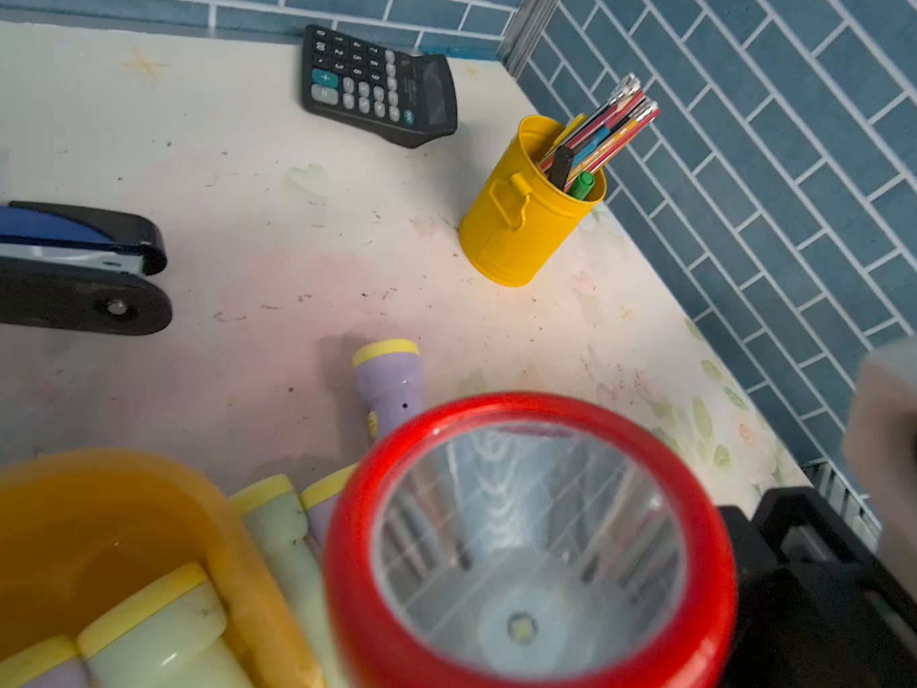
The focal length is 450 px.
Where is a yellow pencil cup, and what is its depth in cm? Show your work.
Location: (521, 221)
Endpoints: (492, 172), (565, 237)
Apparent span = sqrt((565 - 492)^2 + (237 - 172)^2) = 98 px
Actual span ≈ 8.3 cm
Distance from the camera = focal length * actual span / apparent span = 450 * 8.3 / 98 = 38.1 cm
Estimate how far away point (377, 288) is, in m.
0.368
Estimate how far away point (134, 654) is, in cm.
17.7
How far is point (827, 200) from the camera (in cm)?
52.2
